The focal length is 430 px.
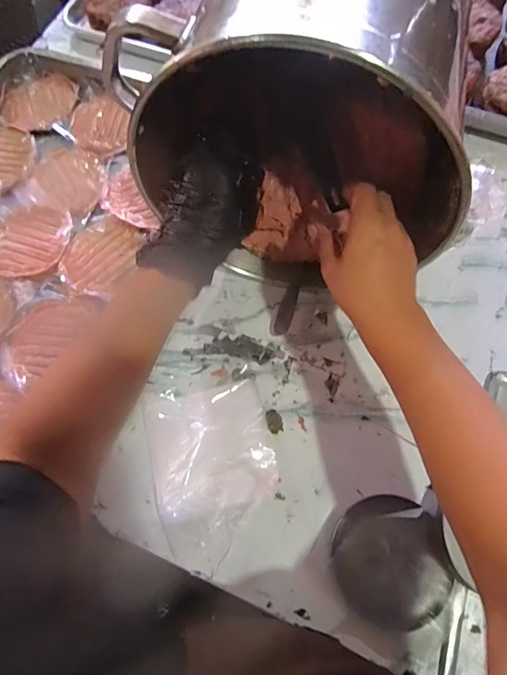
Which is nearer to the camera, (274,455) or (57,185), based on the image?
(274,455)

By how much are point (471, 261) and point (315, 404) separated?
0.891ft

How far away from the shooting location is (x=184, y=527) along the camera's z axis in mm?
444

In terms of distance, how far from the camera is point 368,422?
48.3 cm

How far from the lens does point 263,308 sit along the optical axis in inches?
21.12

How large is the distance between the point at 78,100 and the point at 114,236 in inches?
10.50

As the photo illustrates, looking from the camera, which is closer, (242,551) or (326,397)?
(242,551)

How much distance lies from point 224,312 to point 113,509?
25.6 cm

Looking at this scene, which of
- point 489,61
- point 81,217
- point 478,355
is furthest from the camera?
point 489,61

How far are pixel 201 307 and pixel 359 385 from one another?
21.3 centimetres

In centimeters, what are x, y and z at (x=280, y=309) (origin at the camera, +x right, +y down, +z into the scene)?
(3.3, -3.4, 52.3)

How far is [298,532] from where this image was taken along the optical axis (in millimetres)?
449

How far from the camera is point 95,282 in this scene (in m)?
0.543

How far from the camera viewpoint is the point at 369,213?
0.355 m

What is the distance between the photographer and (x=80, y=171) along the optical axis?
0.611m

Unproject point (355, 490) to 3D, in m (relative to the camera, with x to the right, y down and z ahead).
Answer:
(0.108, 0.161, 0.455)

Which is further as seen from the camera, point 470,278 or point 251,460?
point 470,278

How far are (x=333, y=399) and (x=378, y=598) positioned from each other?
0.651 ft

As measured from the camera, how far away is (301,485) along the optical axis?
46.5 cm

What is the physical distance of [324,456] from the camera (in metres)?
0.473

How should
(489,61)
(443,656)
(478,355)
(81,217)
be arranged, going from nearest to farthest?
(443,656)
(478,355)
(81,217)
(489,61)

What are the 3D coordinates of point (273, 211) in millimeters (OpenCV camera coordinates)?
(23, -144, 496)

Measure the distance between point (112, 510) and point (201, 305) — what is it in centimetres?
25.5
